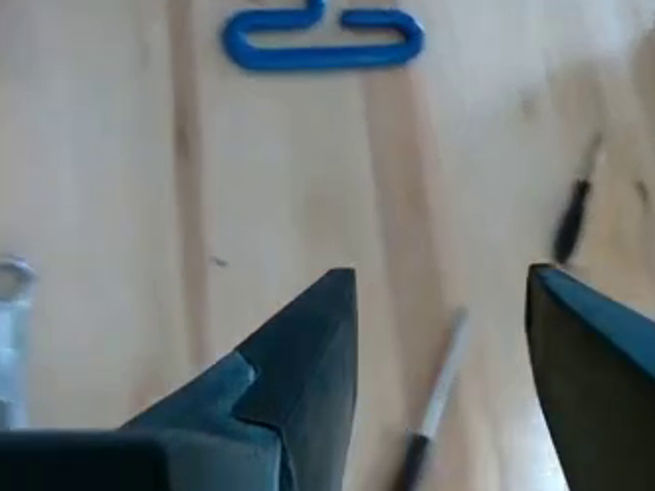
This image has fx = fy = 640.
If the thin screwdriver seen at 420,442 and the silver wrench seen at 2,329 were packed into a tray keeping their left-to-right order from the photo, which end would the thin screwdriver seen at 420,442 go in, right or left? right
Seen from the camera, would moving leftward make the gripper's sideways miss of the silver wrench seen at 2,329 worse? no
